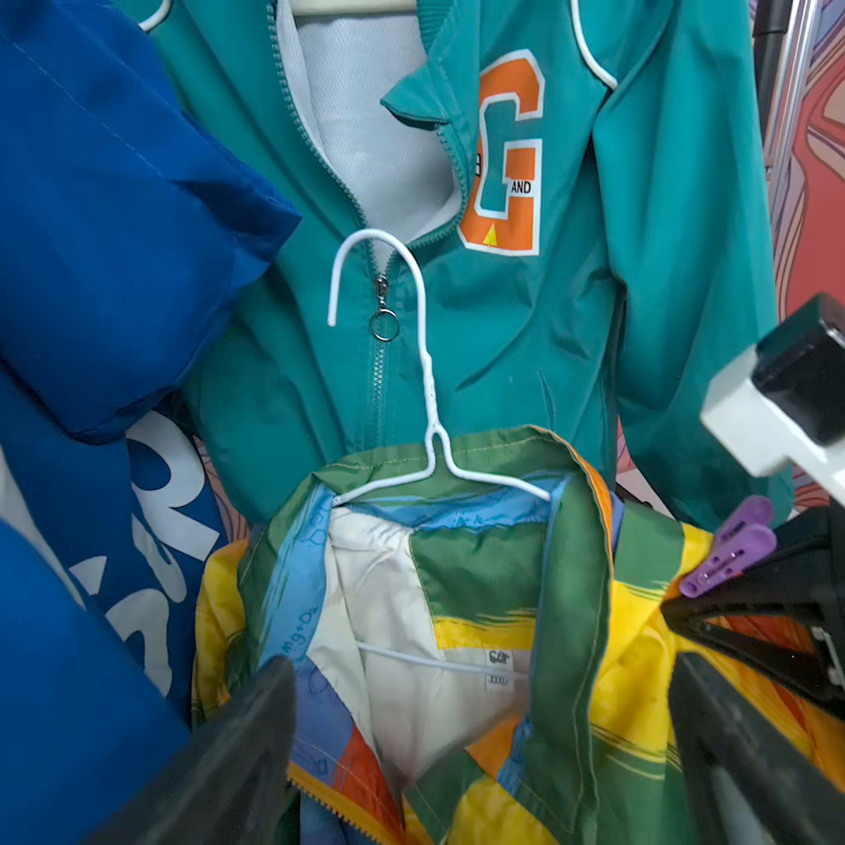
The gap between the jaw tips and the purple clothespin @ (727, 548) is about 14 cm.
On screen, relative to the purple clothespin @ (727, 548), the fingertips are lower.
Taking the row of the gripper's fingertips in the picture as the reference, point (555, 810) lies below it.
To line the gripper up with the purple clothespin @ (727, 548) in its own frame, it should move 10 cm to the right and 4 cm down.
